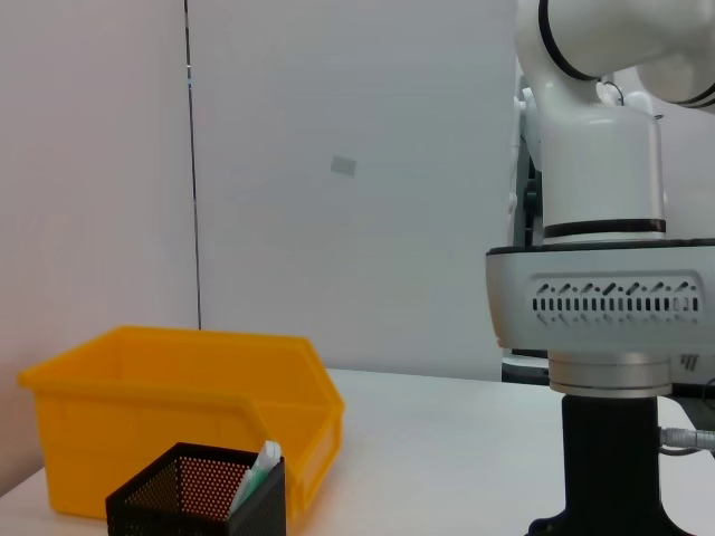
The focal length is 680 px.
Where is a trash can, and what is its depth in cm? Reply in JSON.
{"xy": [179, 409], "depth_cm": 48.1}
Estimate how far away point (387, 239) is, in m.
0.844
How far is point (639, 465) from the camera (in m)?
0.340
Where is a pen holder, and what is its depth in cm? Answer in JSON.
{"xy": [200, 496], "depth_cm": 41.6}
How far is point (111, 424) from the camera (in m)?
0.499
